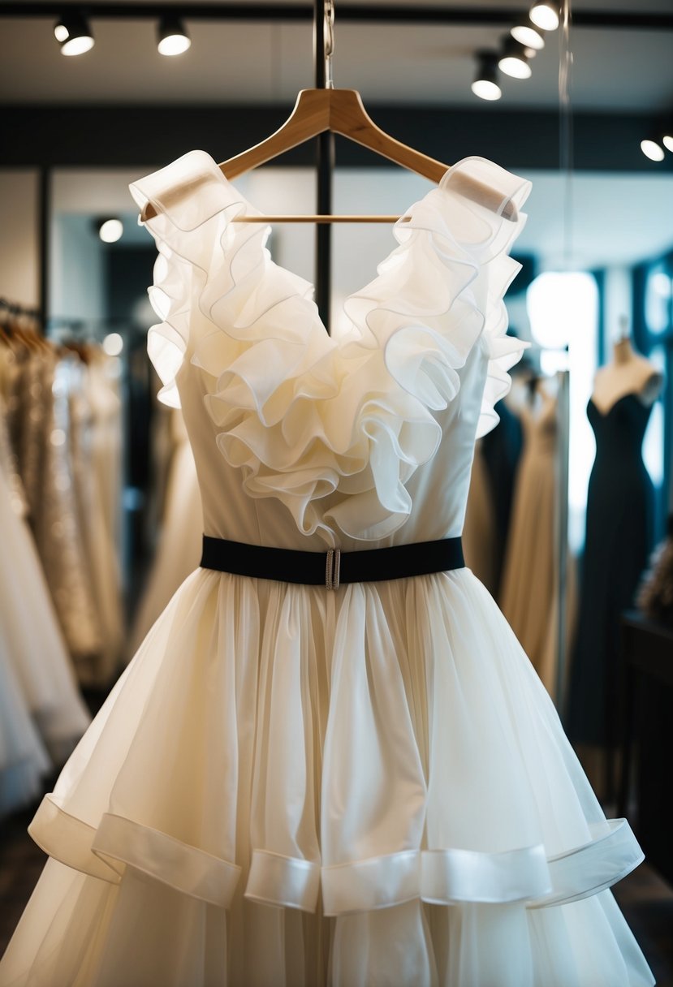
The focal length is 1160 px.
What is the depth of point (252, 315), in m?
1.300
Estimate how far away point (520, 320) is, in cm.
204.3
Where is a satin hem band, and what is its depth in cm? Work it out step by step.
Position in the image: (339, 880)
Opposite edges: (39, 845), (631, 869)
Apparent size = √((631 - 39)² + (869 - 845)²) = 592 px
Physical size ≈ 61.6 cm
Distance from the camera = focal length × physical size / apparent size = 1160 × 61.6 / 592 = 120.7 cm
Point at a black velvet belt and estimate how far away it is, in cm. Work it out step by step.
Position in the image: (332, 562)
Opposite edges: (201, 562), (463, 561)
Apparent size = √((463 - 201)² + (562 - 561)²) = 262 px
Physical size ≈ 30.3 cm
Distance from the camera = focal length × physical size / apparent size = 1160 × 30.3 / 262 = 134.2 cm
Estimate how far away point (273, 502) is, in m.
1.330
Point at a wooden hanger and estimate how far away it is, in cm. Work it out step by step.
Position in the image: (357, 131)
Opposite edges: (147, 204), (514, 207)
Apparent size = √((514 - 147)² + (207 - 204)²) = 367 px
Physical size ≈ 44.0 cm
Distance from the camera = focal length × physical size / apparent size = 1160 × 44.0 / 367 = 139.1 cm
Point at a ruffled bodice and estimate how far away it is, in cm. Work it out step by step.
Position in the image: (321, 388)
Opposite edges: (152, 302), (495, 415)
Apparent size = √((495 - 152)² + (415 - 302)²) = 361 px
Physical size ≈ 40.7 cm
Distance from the camera = focal length × physical size / apparent size = 1160 × 40.7 / 361 = 130.8 cm
